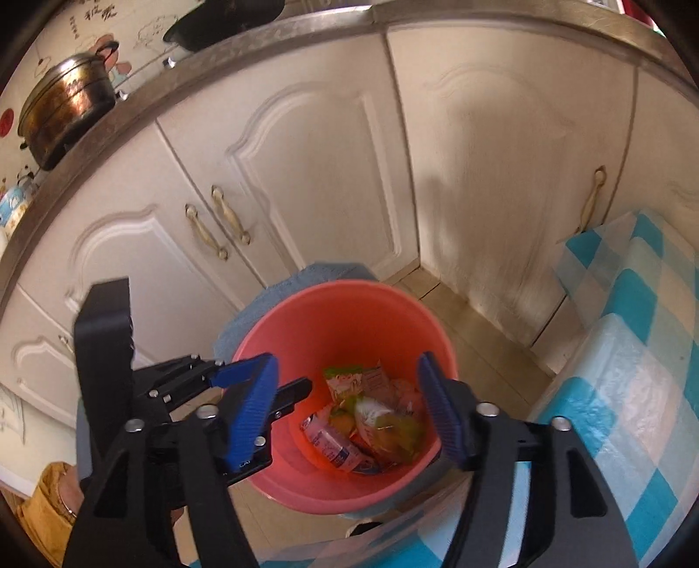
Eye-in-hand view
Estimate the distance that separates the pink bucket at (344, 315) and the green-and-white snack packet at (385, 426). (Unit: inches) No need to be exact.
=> 7 in
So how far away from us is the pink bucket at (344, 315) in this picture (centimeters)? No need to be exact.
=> 30 cm
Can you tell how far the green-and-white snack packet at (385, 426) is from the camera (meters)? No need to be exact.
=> 0.33 m
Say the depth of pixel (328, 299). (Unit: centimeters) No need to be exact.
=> 28 cm
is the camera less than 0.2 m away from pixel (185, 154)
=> no
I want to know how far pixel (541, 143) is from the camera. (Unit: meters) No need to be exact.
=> 0.26 m
